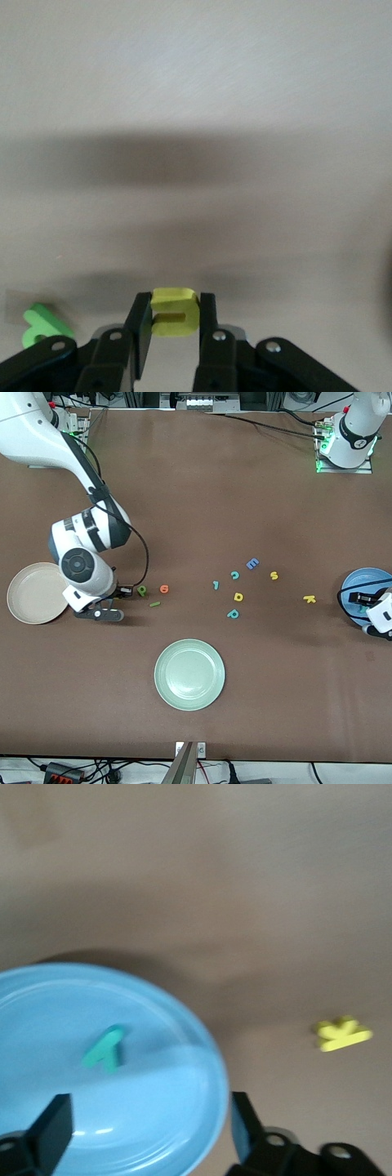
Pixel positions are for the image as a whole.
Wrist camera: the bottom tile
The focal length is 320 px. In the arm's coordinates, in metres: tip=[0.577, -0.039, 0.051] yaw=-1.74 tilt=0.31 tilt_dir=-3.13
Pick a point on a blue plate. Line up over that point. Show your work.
Blue plate: at (6, 1029)
Going straight down, the gripper lands at: (152, 1046)
Gap right in the image ≈ -0.090 m
Gap up in the image ≈ 0.019 m
Image right, in the arm's axes = (cos(yaw), sin(yaw)) = (cos(-1.74), sin(-1.74)) = (-0.168, -0.986)
Image up, in the arm's axes = (-sin(yaw), cos(yaw)) = (0.986, -0.168)
Move = gap right × image right + gap up × image up = -0.090 × (-0.168, -0.986) + 0.019 × (0.986, -0.168) = (0.034, 0.086) m
New position = tip + move = (0.577, -0.039) + (0.034, 0.086) = (0.611, 0.047) m
Distance to move = √(0.034² + 0.086²) = 0.092 m
Lined up before the move (within 0.02 m)? 0.092 ≥ 0.02, so no
